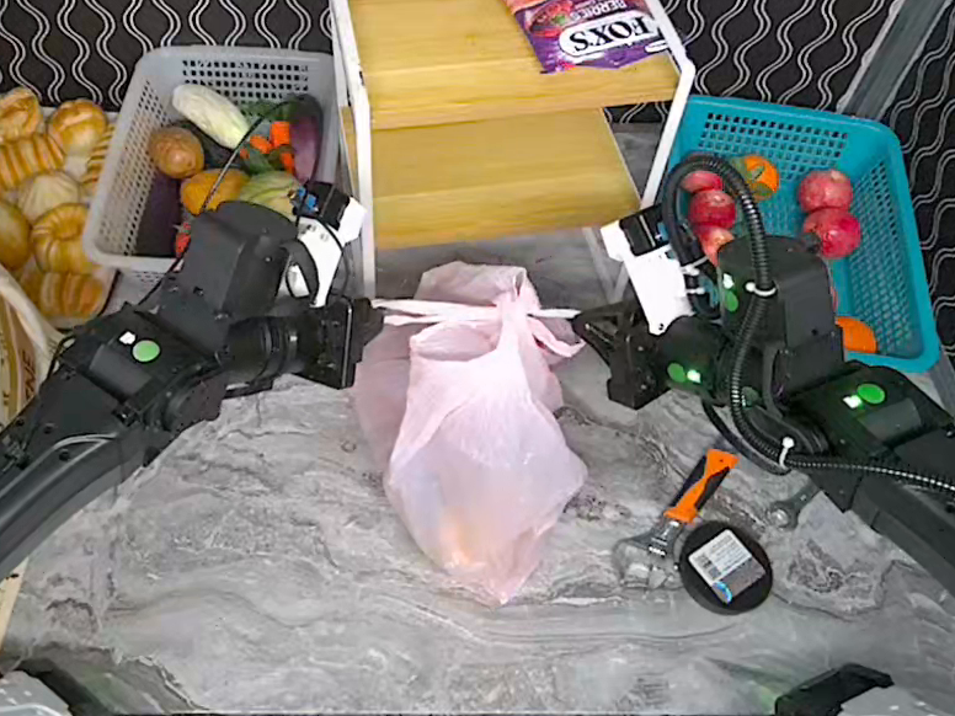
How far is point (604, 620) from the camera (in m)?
0.843
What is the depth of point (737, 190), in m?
0.569
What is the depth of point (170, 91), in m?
1.174
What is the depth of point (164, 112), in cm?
118.3
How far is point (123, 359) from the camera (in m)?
0.540
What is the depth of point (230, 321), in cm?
57.1
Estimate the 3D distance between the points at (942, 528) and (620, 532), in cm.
41.8
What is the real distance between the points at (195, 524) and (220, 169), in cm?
43.8
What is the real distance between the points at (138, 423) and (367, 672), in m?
0.433
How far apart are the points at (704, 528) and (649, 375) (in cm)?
27.3
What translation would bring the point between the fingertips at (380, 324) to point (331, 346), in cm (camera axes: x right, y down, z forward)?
-3.8, 0.6, -9.8
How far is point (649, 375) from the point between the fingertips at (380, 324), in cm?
21.6
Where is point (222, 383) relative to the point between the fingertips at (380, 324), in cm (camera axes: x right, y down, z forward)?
-10.3, 1.6, -19.2
